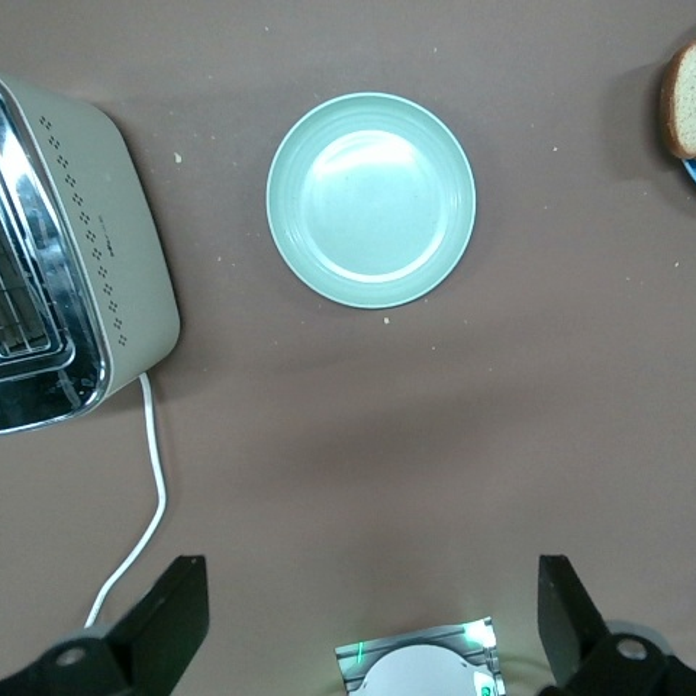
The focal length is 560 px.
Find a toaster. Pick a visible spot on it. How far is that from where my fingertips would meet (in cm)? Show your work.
Where the fingertips would meet: pixel (375, 566), depth ≈ 16.4 cm
Toaster: pixel (50, 235), depth ≈ 37.2 cm
Ahead = object depth − fingertip depth = 37.2 − 16.4 = 20.8 cm
Right of the fingertips ≈ -23.1 cm
Down from the fingertips ≈ -14.2 cm
Straight-line distance = √(ahead² + right² + down²) = √(20.8² + (-23.1)² + (-14.2)²) = 34.2 cm
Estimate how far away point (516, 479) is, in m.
0.646
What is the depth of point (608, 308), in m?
0.602
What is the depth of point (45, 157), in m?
0.373
